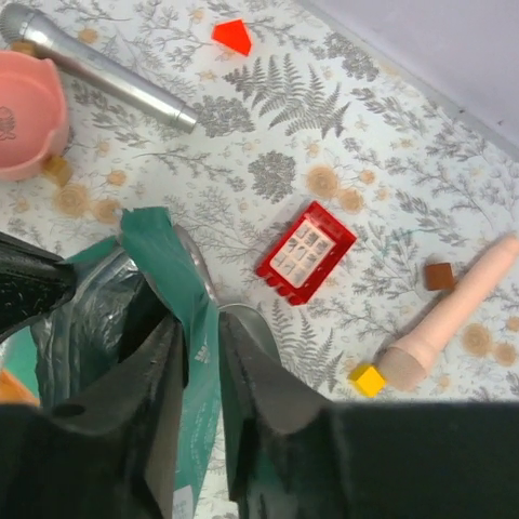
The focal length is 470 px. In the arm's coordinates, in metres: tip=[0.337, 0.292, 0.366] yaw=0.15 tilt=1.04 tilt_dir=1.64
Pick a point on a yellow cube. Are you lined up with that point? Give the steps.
Yellow cube: at (366, 378)
Spot straight below the gripper: (200, 322)
Gap right in the image: about 0.219 m
Gap up in the image: about -0.049 m
Image right, in the arm's axes = (cos(yaw), sin(yaw)) = (cos(0.15), sin(0.15)) = (0.989, 0.149)
Image up, in the arm's axes = (-sin(yaw), cos(yaw)) = (-0.149, 0.989)
Move = gap right * image right + gap up * image up = 0.219 * (0.989, 0.149) + (-0.049) * (-0.149, 0.989) = (0.224, -0.016) m
Goal = tip + move = (0.337, 0.292) + (0.224, -0.016) = (0.561, 0.276) m
Distance to move = sqrt(0.224^2 + (-0.016)^2) = 0.225 m
Lined up (within 0.02 m)? 0.225 >= 0.02, so no
